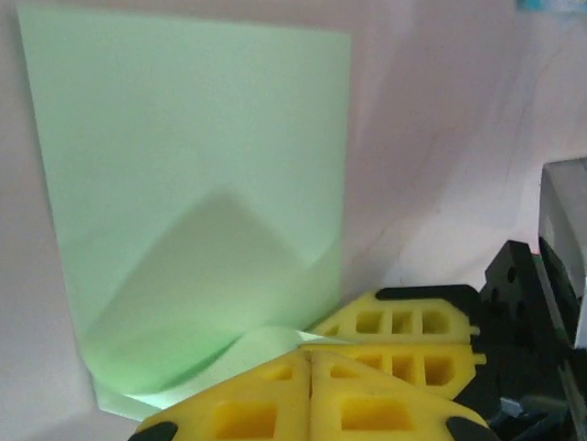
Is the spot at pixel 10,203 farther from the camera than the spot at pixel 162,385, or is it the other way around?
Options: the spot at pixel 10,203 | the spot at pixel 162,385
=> the spot at pixel 162,385
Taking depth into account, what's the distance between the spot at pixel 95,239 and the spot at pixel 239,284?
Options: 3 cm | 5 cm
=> 5 cm
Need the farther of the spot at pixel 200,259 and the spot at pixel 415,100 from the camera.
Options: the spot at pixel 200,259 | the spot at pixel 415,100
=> the spot at pixel 415,100
